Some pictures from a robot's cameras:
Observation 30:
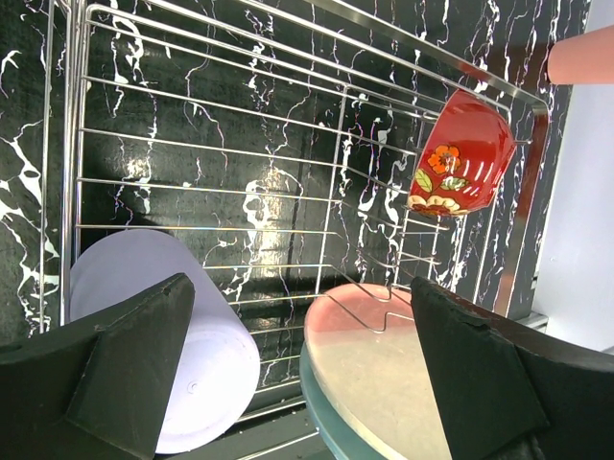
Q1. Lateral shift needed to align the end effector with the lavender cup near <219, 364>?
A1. Left 3.5 cm.

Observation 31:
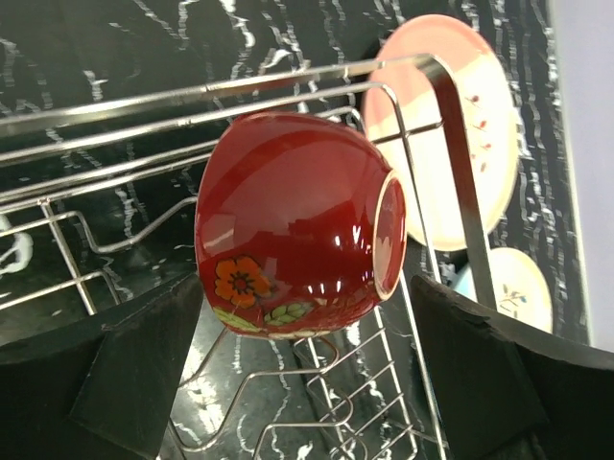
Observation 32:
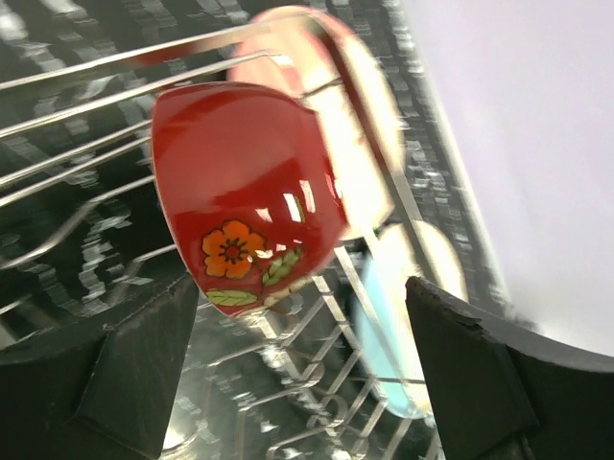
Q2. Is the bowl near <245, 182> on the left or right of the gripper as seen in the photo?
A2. Left.

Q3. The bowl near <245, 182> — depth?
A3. 12.1 cm.

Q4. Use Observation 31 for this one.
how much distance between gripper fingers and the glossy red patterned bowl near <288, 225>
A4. 3.3 cm.

